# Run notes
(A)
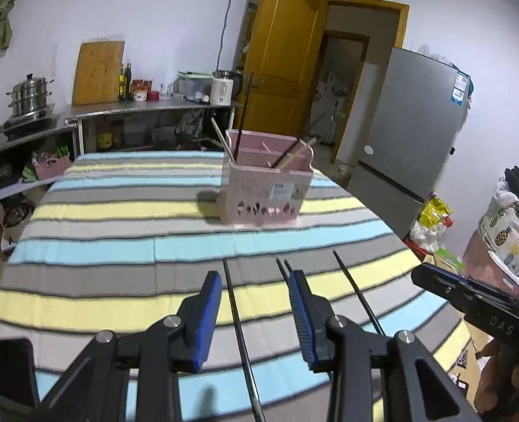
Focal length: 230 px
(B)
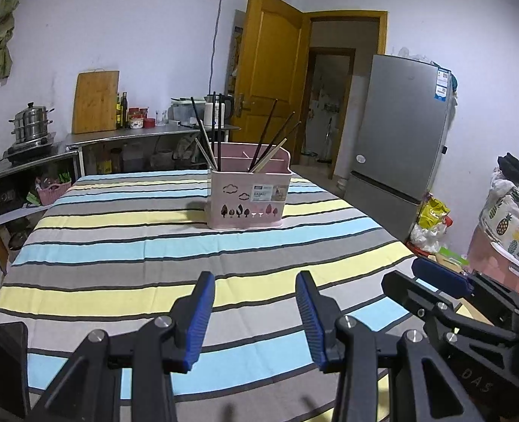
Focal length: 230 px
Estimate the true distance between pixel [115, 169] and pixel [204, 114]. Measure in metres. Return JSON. {"answer_m": 0.756}
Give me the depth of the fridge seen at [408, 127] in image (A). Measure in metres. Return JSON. {"answer_m": 1.018}
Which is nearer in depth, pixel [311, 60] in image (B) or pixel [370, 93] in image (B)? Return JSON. {"answer": "pixel [370, 93] in image (B)"}
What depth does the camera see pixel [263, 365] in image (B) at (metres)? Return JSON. {"answer_m": 0.197}
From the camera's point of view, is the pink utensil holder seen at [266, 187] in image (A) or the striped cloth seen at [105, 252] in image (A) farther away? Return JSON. {"answer": "pink utensil holder"}
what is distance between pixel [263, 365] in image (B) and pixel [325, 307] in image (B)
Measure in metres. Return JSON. {"answer_m": 0.162}
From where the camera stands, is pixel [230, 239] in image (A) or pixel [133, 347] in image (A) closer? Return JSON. {"answer": "pixel [133, 347] in image (A)"}
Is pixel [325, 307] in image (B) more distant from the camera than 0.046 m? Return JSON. {"answer": true}
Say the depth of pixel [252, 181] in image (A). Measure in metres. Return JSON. {"answer_m": 0.356}
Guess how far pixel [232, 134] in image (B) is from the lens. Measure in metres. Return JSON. {"answer_m": 1.742}
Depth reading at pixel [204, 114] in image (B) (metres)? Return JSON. {"answer_m": 1.572}
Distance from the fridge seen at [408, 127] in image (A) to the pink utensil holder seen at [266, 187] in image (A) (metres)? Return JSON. {"answer_m": 1.113}
